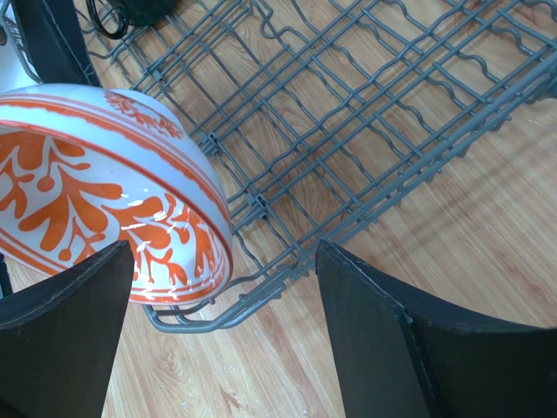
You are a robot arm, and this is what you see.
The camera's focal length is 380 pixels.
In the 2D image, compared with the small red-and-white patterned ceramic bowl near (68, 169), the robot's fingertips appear lower.
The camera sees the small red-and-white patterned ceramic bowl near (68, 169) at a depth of 164 millimeters.
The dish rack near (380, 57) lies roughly 267 millimeters from the fingertips.
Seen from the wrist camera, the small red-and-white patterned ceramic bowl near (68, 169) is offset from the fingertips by 68 millimeters to the left.
